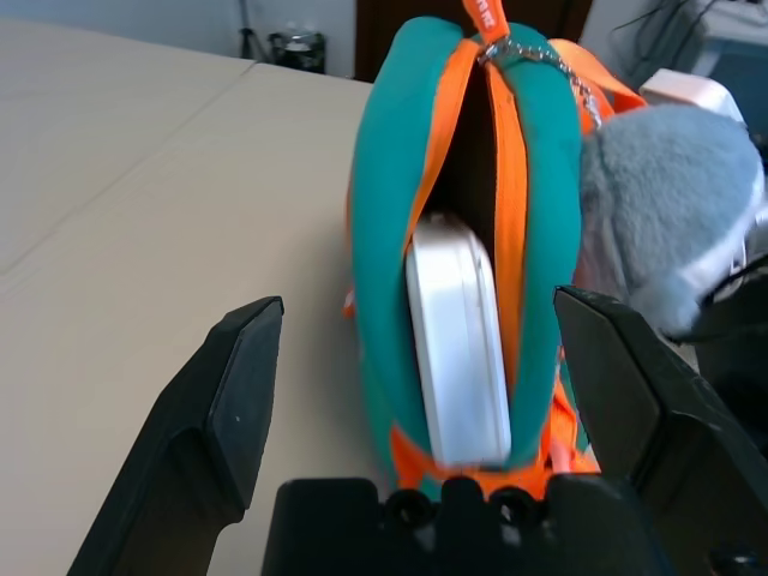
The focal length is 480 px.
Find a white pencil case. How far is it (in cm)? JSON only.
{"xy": [456, 335], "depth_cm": 16.3}
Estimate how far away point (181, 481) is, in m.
0.075
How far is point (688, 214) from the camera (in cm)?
14.8
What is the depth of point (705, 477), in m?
0.069
